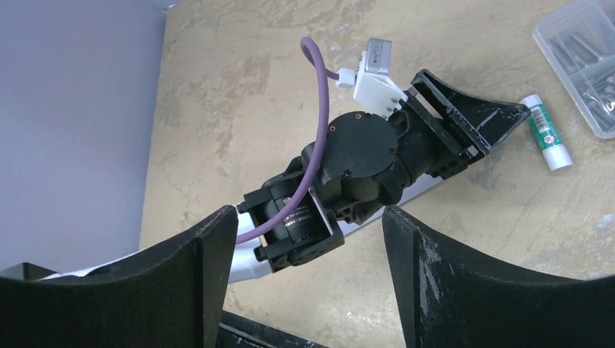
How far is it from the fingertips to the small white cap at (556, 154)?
Estimated at 30.8 centimeters.
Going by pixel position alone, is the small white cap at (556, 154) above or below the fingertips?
In the frame, the small white cap at (556, 154) is above the fingertips.
